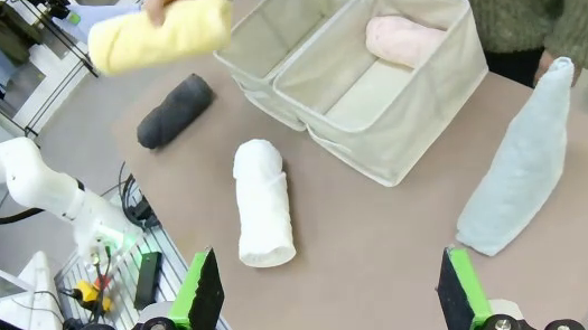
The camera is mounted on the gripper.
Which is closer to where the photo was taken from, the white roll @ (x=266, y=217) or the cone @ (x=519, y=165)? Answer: Should be the cone.
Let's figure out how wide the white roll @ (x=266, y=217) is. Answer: 8 centimeters or so.
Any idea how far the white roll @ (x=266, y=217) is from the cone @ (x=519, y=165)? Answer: About 36 centimeters, straight-line.
